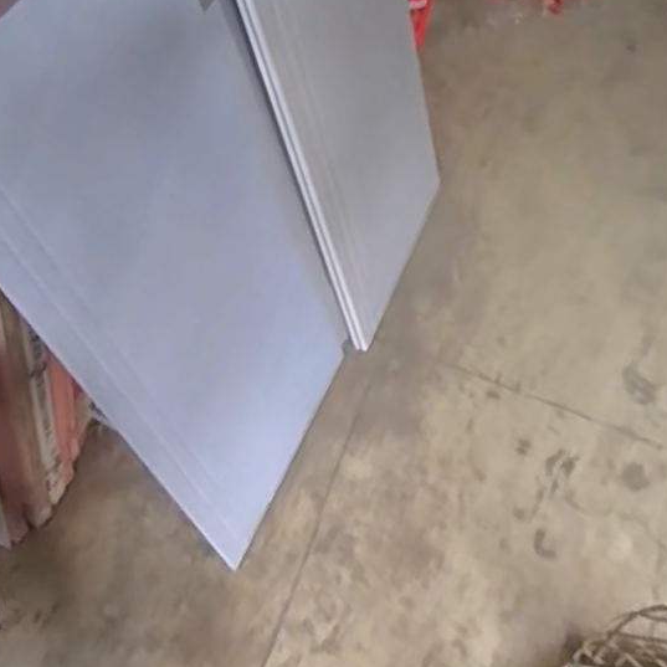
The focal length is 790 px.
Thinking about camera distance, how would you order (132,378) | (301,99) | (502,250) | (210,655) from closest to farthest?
(132,378) → (301,99) → (210,655) → (502,250)

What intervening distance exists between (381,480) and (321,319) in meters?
0.324

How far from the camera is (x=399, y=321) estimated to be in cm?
177.0

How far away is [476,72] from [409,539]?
4.197 feet

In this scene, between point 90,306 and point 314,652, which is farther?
point 314,652

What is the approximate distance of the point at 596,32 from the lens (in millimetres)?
2198

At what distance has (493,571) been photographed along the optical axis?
5.060 feet

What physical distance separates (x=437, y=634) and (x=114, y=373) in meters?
0.778

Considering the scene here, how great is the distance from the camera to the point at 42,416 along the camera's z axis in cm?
130.5

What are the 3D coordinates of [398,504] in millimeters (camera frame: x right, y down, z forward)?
(109, 311, 1552)

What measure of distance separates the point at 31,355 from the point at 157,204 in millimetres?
338

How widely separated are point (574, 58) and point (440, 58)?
13.50 inches

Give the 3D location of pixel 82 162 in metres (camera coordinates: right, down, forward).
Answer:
(-0.308, -0.210, 0.922)

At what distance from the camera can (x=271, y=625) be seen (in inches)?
56.82

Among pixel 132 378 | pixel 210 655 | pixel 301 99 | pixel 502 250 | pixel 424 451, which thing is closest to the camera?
pixel 132 378

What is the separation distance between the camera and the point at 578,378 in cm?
171.8

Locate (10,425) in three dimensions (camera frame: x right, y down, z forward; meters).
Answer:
(-0.526, 0.150, 1.246)

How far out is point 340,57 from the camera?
127.7cm

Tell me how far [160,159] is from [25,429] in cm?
54.9

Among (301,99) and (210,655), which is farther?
(210,655)

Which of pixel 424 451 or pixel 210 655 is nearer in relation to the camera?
pixel 210 655

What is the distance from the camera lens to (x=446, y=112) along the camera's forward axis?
7.234 ft

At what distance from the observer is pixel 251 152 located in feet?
3.866
